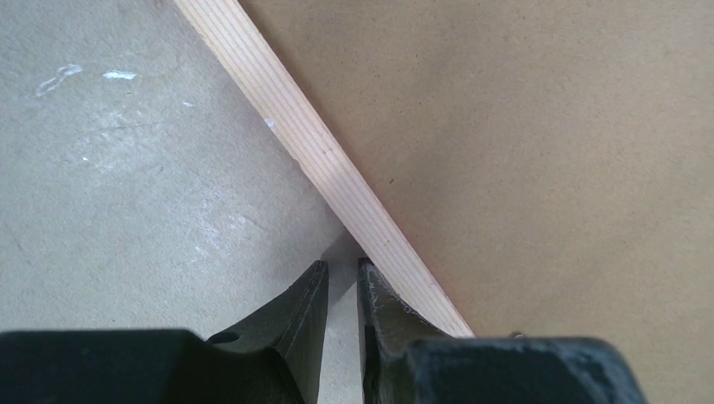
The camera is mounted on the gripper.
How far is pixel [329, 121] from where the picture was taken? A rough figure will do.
Roughly 14 cm
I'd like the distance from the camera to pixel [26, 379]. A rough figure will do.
Roughly 3 cm
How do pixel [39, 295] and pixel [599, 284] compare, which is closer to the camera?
Pixel [39, 295]
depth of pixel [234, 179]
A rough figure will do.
Roughly 14 cm
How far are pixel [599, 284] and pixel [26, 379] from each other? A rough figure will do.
Roughly 20 cm
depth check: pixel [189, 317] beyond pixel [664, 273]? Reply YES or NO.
NO
